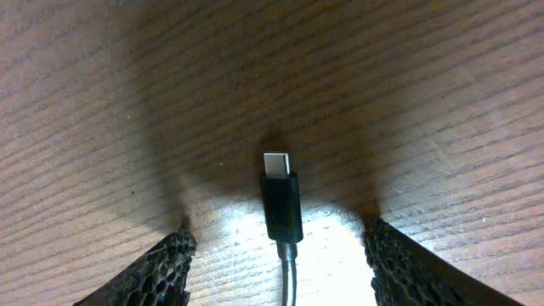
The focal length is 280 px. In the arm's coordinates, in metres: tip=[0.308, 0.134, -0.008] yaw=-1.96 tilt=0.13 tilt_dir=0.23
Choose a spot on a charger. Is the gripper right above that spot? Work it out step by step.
Charger: at (280, 208)
Going straight down, the gripper lands at: (270, 244)
Error right in the image: about 0.004 m
Error up in the image: about 0.020 m
Image right, in the arm's axes = (cos(yaw), sin(yaw)) = (cos(-1.96), sin(-1.96)) = (-0.379, -0.925)
Image up, in the arm's axes = (-sin(yaw), cos(yaw)) = (0.925, -0.379)
Move = error right * image right + error up * image up = 0.004 * (-0.379, -0.925) + 0.020 * (0.925, -0.379) = (0.017, -0.011) m
Goal = tip + move = (0.308, 0.134) + (0.017, -0.011) = (0.325, 0.123) m
Distance to move = sqrt(0.017^2 + (-0.011)^2) = 0.02025 m
Lined up (within 0.02 m)? 0.02025 >= 0.02, so no
